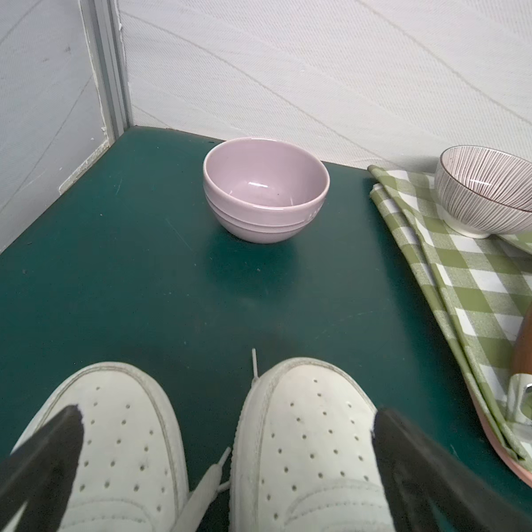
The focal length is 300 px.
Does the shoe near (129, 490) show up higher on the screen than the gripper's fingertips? No.
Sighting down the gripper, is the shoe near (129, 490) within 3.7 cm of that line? No.
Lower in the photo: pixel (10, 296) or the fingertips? The fingertips.
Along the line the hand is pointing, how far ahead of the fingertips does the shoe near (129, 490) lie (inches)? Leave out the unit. 0.3
